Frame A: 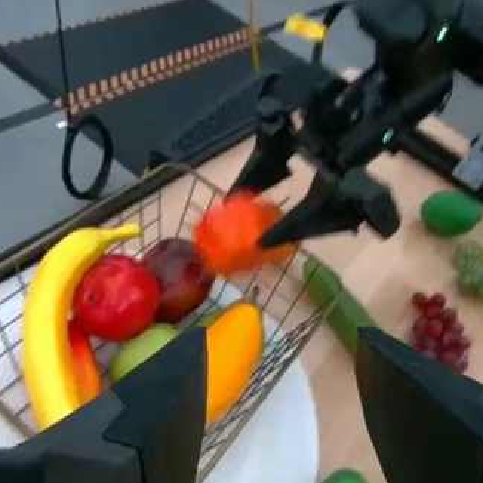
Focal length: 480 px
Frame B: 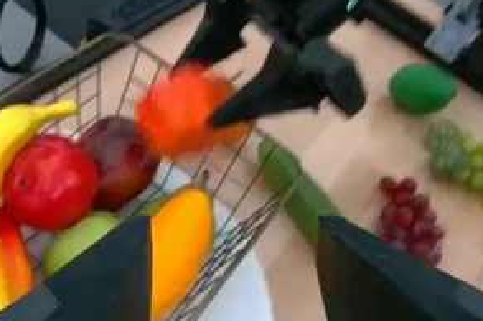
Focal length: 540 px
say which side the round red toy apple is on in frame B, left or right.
left
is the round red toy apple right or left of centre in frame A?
left
